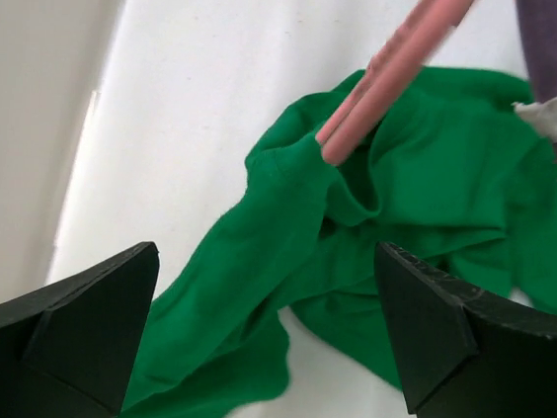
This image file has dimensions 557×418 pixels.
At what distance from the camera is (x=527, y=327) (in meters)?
0.07

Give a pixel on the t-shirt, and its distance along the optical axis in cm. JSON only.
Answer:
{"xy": [404, 194], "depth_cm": 29.0}

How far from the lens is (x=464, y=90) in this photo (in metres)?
0.34

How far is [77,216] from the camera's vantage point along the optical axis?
0.54 meters

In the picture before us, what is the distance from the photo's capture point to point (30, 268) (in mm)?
549

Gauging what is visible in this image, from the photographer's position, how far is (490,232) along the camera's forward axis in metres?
0.29

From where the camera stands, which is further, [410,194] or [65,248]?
[65,248]

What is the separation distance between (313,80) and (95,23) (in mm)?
380

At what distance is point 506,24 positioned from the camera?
0.35 meters

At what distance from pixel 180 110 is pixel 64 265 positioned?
269 millimetres

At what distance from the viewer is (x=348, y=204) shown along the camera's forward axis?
10.69 inches

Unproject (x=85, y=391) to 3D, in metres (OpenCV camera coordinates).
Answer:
(-0.048, 0.045, 0.095)

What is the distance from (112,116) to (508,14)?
0.49 meters

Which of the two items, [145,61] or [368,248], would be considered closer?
[368,248]

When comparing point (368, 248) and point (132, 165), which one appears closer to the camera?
point (368, 248)

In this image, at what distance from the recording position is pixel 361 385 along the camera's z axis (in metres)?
0.34

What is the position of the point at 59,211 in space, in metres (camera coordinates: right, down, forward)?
(-0.319, 0.004, 0.558)

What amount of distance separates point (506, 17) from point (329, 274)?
0.28 meters
